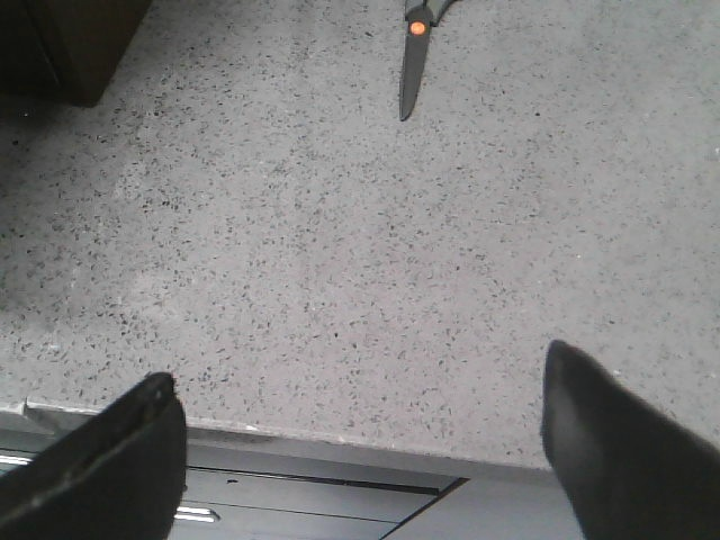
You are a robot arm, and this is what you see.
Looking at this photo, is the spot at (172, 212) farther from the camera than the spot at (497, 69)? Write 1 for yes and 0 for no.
0

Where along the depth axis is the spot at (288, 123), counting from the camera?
0.332 m.

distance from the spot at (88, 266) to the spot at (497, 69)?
0.280 m.

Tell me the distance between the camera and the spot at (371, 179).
0.315 m.

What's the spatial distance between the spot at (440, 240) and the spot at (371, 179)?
0.054 m.

